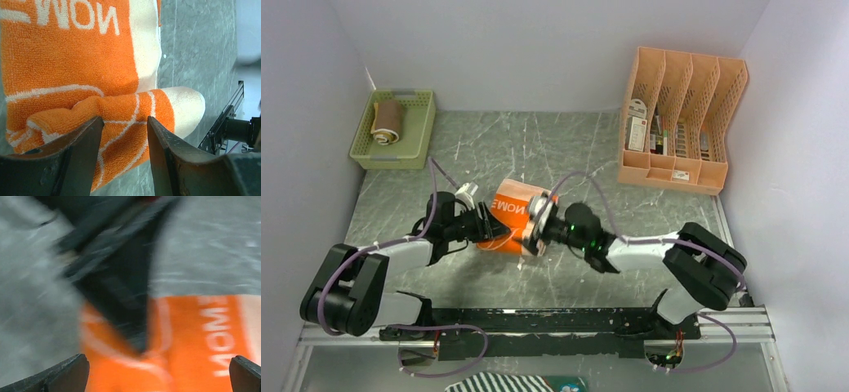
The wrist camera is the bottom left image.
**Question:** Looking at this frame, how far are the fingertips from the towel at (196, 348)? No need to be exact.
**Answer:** About 12 cm.

